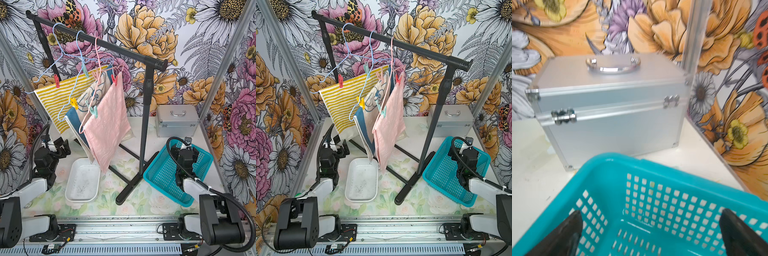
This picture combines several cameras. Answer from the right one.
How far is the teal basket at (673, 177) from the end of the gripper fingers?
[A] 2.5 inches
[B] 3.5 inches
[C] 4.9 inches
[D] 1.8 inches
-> [B]
